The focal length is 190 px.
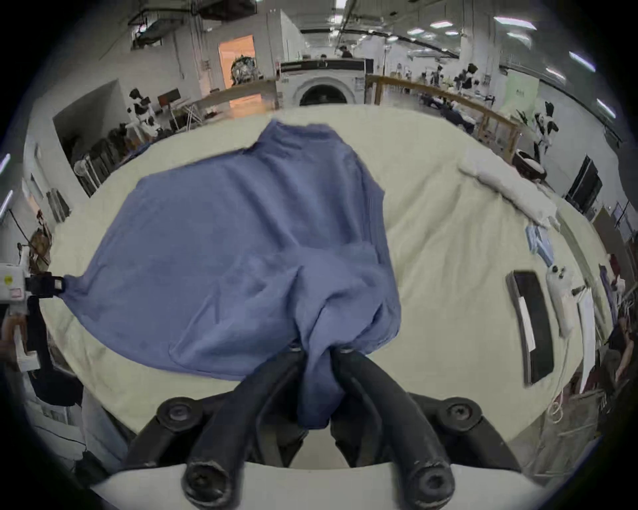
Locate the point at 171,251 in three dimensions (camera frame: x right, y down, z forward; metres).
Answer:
(-0.233, -0.006, 0.240)

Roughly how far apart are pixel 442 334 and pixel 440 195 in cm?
23.4

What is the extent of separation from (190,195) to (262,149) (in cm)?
17.9

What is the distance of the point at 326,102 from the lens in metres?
1.096

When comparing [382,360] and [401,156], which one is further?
[401,156]

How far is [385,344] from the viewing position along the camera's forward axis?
0.522 feet

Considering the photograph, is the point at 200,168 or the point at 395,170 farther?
the point at 200,168

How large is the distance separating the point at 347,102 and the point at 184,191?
4.363 feet

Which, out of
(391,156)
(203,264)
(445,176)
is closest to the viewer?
(203,264)

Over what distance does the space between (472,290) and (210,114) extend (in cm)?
635.0

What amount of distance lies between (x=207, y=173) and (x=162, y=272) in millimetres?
253

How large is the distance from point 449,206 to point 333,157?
8.70 inches

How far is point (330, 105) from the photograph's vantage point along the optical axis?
0.676 metres

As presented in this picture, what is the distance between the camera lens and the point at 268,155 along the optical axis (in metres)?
0.343

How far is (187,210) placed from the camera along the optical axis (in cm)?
28.9

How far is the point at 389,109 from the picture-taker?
2.181 ft

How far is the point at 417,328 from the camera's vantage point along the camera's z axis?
0.539ft

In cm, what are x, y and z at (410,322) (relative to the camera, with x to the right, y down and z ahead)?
(9.2, 6.8, 16.9)

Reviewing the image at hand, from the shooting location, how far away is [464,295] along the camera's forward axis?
17.6 centimetres

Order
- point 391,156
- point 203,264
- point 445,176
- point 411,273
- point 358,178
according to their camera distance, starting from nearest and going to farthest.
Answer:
1. point 411,273
2. point 203,264
3. point 358,178
4. point 445,176
5. point 391,156

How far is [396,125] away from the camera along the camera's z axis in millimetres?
492

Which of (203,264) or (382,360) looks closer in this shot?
(382,360)

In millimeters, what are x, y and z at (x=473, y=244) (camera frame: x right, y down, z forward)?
(224, -15, 213)
